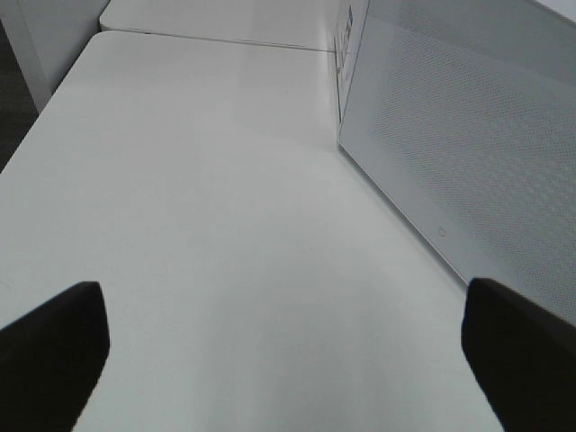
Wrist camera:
**Does the spot at x=52, y=68 sit beyond the 370 mm mark from the camera?
A) Yes B) No**
A

**Could you estimate how far the spot at x=403, y=105 is from the camera?
A) 68 mm B) 413 mm C) 124 mm D) 226 mm**
B

**What's the range from the camera to the spot at x=174, y=204?
A) 456 mm B) 265 mm**
A

**Quick one: depth of the spot at x=365, y=241?
A) 441 mm B) 251 mm**
A

**camera to the spot at x=498, y=301 distance pls
A) 212 mm B) 430 mm C) 105 mm**
C

